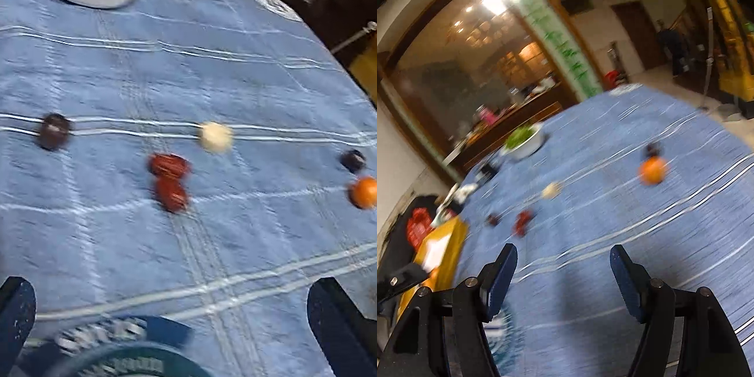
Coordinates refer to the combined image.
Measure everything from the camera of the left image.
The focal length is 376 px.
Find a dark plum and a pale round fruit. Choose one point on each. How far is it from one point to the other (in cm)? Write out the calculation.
Dark plum: at (53, 130), depth ~ 25.9 cm
Pale round fruit: at (215, 136), depth ~ 32.5 cm
Difference in the image plane ~ 12.3 cm
Depth difference = 32.5 - 25.9 = 6.6 cm
Straight-line distance = sqrt(difference in the image plane**2 + depth difference**2) = sqrt(12.3**2 + 6.6**2) = 14.0 cm
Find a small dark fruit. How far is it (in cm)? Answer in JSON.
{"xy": [352, 160], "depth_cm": 38.9}
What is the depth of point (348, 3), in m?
2.983
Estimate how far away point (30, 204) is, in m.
0.230
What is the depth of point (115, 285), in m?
0.219
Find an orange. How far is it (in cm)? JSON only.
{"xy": [366, 192], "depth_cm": 34.3}
